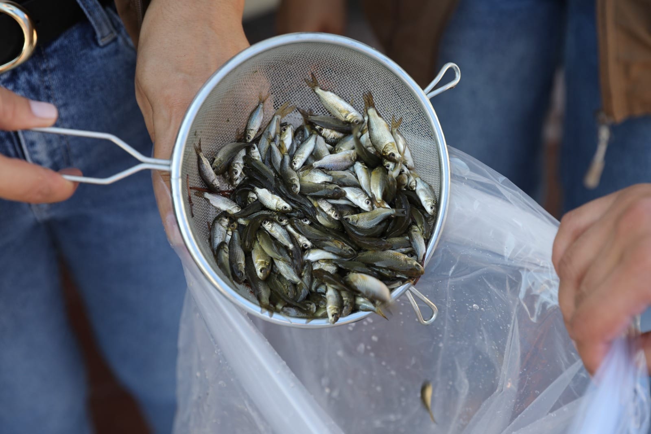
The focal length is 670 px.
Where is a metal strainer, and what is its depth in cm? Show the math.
Location: (288, 85)
Endpoints: (66, 176), (457, 82)
Size in pixels = sqrt((457 - 66)^2 + (176 - 82)^2) = 402 px
Physical size: about 28.1 cm
Depth = focal length * physical size / size in pixels = 670 * 28.1 / 402 = 46.8 cm
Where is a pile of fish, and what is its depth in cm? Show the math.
Location: (320, 208)
Endpoints: (198, 165), (425, 248)
Size in pixels = sqrt((425 - 198)^2 + (248 - 165)^2) = 242 px
Physical size: about 16.3 cm
Depth = focal length * physical size / size in pixels = 670 * 16.3 / 242 = 45.1 cm
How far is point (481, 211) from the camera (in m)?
0.48
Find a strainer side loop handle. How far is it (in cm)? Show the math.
Location: (119, 142)
Endpoints: (32, 130), (169, 171)
Size in pixels = sqrt((169 - 32)^2 + (171 - 130)^2) = 143 px
Physical size: about 8.1 cm
Depth = focal length * physical size / size in pixels = 670 * 8.1 / 143 = 38.0 cm
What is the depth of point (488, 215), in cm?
47.5
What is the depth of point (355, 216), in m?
0.46
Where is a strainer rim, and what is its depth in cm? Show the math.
Location: (185, 134)
Endpoints: (196, 262), (399, 66)
Size in pixels = sqrt((399 - 196)^2 + (262 - 66)^2) = 282 px
Physical size: about 17.7 cm
Depth = focal length * physical size / size in pixels = 670 * 17.7 / 282 = 42.1 cm
